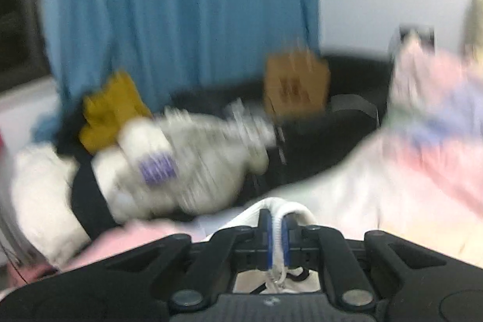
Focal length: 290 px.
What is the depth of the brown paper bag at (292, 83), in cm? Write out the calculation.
Physical span ≈ 32.6 cm
Endpoints: (264, 83), (328, 83)
Span in the image = 328 − 264 = 64 px
Depth = focal length × physical span / span in the image = 290 × 32.6 / 64 = 147.7 cm
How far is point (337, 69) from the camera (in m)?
1.42
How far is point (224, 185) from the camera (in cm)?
92.0
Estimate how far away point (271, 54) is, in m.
1.64
